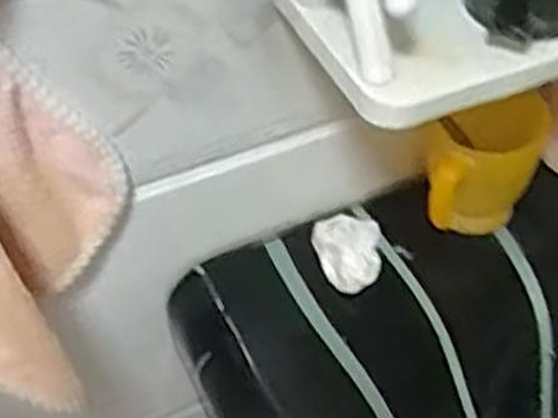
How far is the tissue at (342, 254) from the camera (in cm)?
65.4
